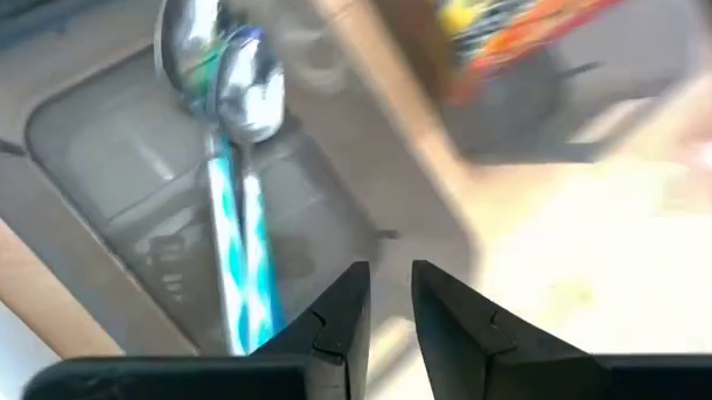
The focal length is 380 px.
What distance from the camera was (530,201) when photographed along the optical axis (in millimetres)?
277

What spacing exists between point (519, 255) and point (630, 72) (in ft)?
0.63

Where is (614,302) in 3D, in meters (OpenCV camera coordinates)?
(0.207, 0.082, 0.301)

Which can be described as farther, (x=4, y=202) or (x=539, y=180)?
(x=539, y=180)

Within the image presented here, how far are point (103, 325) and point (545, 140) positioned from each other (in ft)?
1.00

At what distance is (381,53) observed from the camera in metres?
0.24

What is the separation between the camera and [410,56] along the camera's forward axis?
0.24m

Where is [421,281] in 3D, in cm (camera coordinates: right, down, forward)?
(1.6, 2.0, 9.1)

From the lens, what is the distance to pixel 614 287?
0.989ft

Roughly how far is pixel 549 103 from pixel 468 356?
27.5 cm

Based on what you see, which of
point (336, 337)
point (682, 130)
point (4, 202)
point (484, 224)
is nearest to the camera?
point (336, 337)

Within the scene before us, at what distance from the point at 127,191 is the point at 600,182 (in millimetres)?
331

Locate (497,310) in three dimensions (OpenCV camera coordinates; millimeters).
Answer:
(27, 21, 72)

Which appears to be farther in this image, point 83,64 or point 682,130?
point 682,130

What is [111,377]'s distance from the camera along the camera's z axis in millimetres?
35

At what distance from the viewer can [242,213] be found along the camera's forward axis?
0.19 m

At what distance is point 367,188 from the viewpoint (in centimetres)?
23.5

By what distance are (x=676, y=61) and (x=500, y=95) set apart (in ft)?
0.67

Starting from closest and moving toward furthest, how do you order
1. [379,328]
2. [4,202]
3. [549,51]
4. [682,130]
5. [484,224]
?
[4,202] → [379,328] → [484,224] → [549,51] → [682,130]

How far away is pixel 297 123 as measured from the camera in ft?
0.73

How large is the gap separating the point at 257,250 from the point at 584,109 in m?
0.27

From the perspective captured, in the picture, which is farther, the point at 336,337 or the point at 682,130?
the point at 682,130

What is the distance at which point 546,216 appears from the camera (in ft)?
0.92
